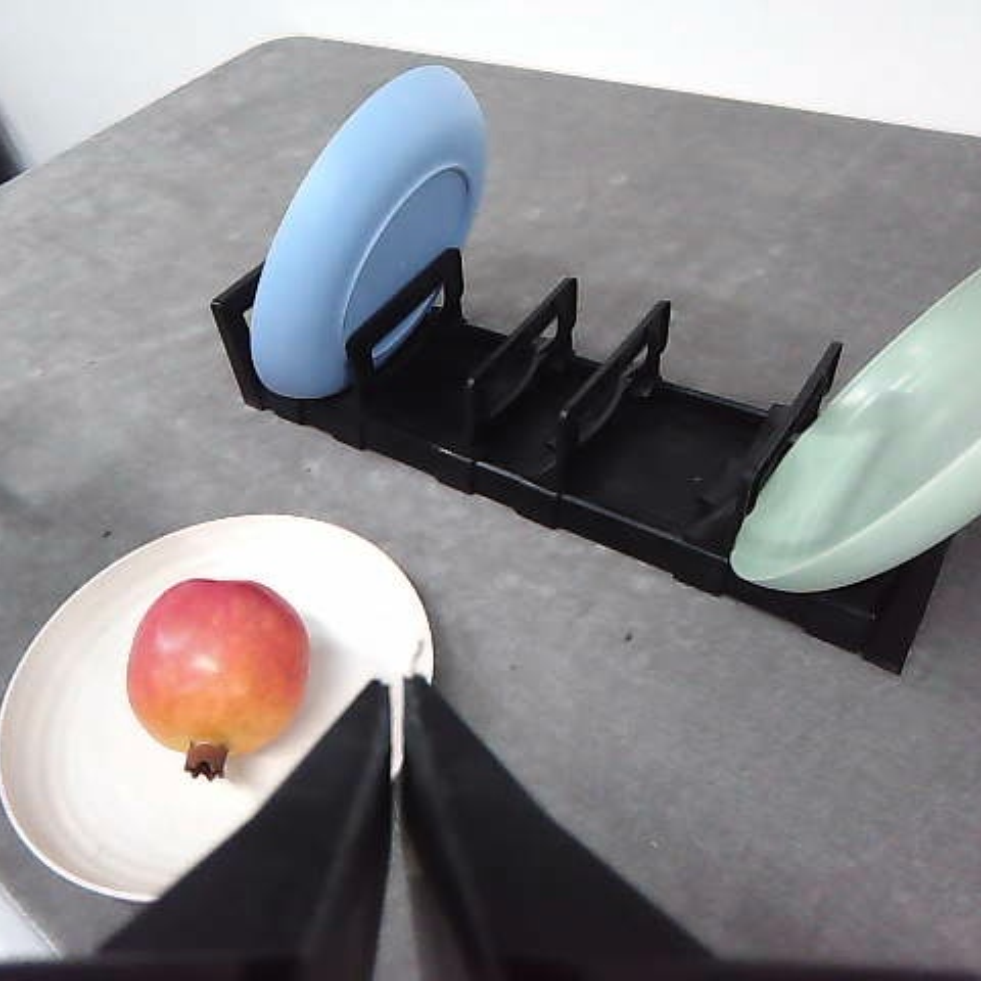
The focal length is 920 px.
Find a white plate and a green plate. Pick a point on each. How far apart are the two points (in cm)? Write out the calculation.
White plate: pixel (105, 806), depth ≈ 40.5 cm
Green plate: pixel (922, 440), depth ≈ 42.3 cm
Offset across the image ≈ 40.0 cm
Depth offset = 42.3 - 40.5 = 1.8 cm
Distance = sqrt(offset across the image^2 + depth offset^2) = sqrt(40.0^2 + 1.8^2) = 40.0 cm
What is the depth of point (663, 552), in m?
0.45
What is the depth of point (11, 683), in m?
0.44
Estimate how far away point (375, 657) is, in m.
0.44
